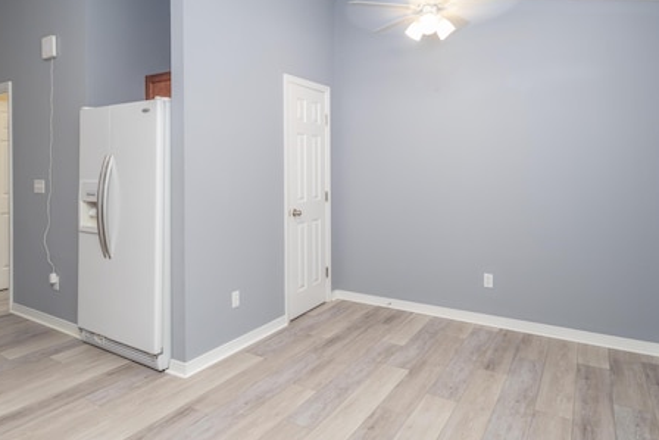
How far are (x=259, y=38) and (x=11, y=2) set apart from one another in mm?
2424

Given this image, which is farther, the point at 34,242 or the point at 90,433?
the point at 34,242

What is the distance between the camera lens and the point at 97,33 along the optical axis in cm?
344

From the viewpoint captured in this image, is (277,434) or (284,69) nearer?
(277,434)

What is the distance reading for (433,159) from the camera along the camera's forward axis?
13.8ft

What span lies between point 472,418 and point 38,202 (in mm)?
3719

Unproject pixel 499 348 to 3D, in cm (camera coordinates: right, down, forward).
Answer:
(127, 96, 354)

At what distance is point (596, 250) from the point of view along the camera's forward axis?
3.62 metres

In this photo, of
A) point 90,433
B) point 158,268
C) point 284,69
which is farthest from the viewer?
point 284,69

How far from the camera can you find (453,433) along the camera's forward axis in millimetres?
2375

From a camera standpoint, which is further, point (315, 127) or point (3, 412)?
point (315, 127)

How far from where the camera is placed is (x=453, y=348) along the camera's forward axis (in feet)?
11.5

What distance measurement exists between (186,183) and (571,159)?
9.56 feet

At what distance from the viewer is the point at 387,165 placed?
4.43 m

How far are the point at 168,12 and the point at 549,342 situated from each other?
427 cm

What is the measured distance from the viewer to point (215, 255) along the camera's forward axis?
125 inches

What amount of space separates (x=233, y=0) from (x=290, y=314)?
2531mm

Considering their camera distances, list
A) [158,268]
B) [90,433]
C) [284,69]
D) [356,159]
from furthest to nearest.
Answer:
[356,159]
[284,69]
[158,268]
[90,433]

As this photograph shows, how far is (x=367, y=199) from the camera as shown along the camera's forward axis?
15.0ft

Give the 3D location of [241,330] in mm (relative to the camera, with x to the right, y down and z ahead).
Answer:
(-660, 825, 3426)

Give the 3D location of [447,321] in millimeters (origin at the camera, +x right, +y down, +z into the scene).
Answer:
(1035, 893, 4120)

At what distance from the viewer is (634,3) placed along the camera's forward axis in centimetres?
342

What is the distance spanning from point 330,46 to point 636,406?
3.74 meters
